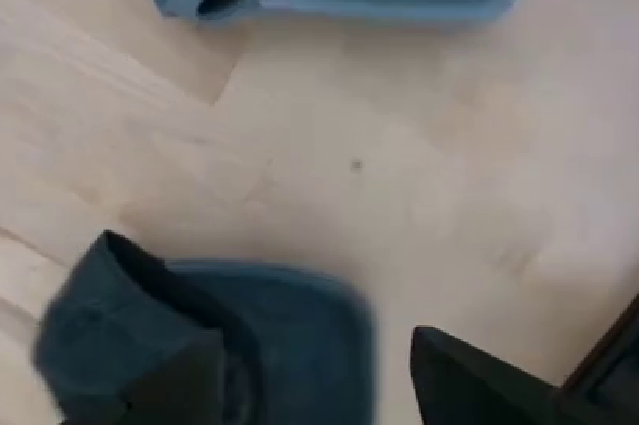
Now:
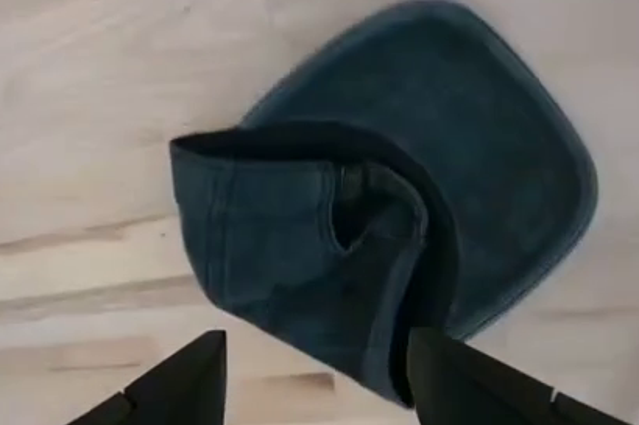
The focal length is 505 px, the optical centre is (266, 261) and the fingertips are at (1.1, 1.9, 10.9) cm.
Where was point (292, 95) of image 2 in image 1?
[222, 275]
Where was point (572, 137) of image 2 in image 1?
out of view
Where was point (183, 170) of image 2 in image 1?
[96, 265]
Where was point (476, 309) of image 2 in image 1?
out of view
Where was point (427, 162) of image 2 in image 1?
[272, 381]
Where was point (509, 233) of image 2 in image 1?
out of view
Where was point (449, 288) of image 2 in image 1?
out of view
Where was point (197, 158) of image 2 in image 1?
[114, 264]
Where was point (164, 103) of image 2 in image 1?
[118, 181]
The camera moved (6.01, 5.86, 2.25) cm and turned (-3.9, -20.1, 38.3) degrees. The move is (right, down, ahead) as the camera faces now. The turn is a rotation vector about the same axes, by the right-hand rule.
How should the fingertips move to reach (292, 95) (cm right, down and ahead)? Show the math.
In image 1: (222, 275)
Lens distortion: small
With the camera's turn undone = (222, 275) rotated by (3.9, 20.1, -38.3) degrees = (397, 209)
Shift in y = 209 - 95 = 114 px
Pixels from centre = 209 - 261 = -52 px
Depth = (focal length * move down - pixels from centre * move ahead) / shift = (505 * 5.86 - (-52) * 2.25) / 114 = (2959.3 - (-117)) / 114 = 3076.3 / 114 = 27.0 cm
Right of the camera = (x - centre x) * depth / focal length = (292 - 266) * 27.0 / 505 = 1.4 cm
Down from the camera = (y - centre y) * depth / focal length = (95 - 261) * 27.0 / 505 = -8.9 cm
From the fingertips = (right, down, depth) - fingertips = (1.4, -8.9, 27.0) - (1.1, 1.9, 10.9) = (0.3, -10.8, 16.1) cm
Between the fingers? no
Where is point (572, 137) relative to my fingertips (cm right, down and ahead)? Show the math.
In image 1: out of view, so can't triangulate
Depth: about 26.5 cm
Right of the camera: about 16.2 cm
Down from the camera: about -6.6 cm
From the fingertips = (right, down, depth) - fingertips = (16.2, -6.6, 26.5) - (1.1, 1.9, 10.9) = (15.1, -8.5, 15.6) cm
Between the fingers? no
